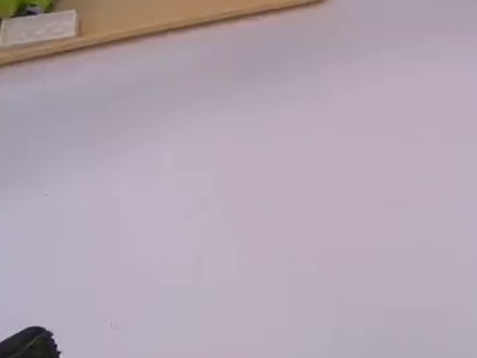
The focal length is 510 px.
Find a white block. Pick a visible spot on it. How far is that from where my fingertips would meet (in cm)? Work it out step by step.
Where the fingertips would meet: pixel (300, 353), depth ≈ 9.5 cm
White block: pixel (45, 27), depth ≈ 43.6 cm
Ahead = object depth - fingertip depth = 43.6 - 9.5 = 34.1 cm
Right of the fingertips ≈ -22.0 cm
Down from the fingertips ≈ -15.8 cm
Total distance = √(ahead² + right² + down²) = √(34.1² + (-22.0)² + (-15.8)²) = 43.5 cm
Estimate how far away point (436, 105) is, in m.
0.42
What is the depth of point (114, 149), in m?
0.39
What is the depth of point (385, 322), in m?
0.32
